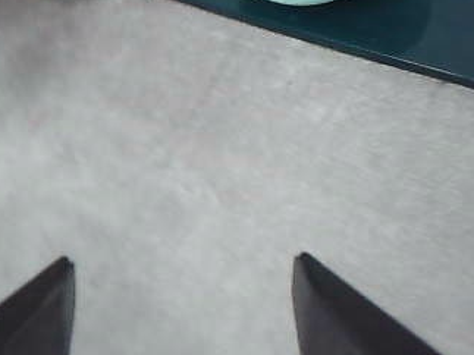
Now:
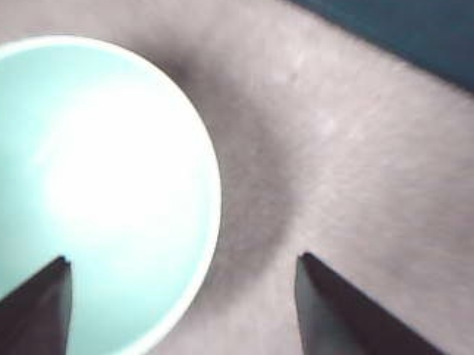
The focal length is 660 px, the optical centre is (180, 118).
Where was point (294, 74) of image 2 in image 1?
[289, 80]
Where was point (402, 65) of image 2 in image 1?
[367, 62]
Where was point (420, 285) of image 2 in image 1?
[402, 215]
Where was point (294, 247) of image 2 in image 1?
[303, 203]
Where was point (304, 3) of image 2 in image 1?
[291, 31]
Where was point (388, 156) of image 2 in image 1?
[366, 127]
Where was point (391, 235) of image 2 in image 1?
[375, 182]
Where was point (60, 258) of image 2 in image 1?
on the gripper
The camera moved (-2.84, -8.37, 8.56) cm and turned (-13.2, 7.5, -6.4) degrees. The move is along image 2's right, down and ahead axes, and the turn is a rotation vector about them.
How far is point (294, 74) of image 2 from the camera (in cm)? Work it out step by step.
Match in image 1: (289, 80)
Lens distortion: small
Corrected for the turn = (289, 80) rotated by (13.2, -7.5, 6.4) degrees = (216, -68)
Parallax in y = -68 - 74 = -142 px
Pixels from centre = -68 - 118 = -186 px
Depth = (focal length · move down - pixels from centre · move ahead) / parallax = (660 · (-8.37) - (-186) · 8.56) / (-142) = (-5524.2 - (-1592.16)) / (-142) = -3932.04 / (-142) = 27.7 cm
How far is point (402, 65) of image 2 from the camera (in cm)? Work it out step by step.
Match in image 1: (367, 62)
Lens distortion: small
Corrected for the turn = (367, 62) rotated by (13.2, -7.5, 6.4) degrees = (296, -76)
Parallax in y = -76 - 65 = -141 px
Pixels from centre = -76 - 118 = -194 px
Depth = (focal length · move down - pixels from centre · move ahead) / parallax = (660 · (-8.37) - (-194) · 8.56) / (-141) = (-5524.2 - (-1660.64)) / (-141) = -3863.56 / (-141) = 27.4 cm
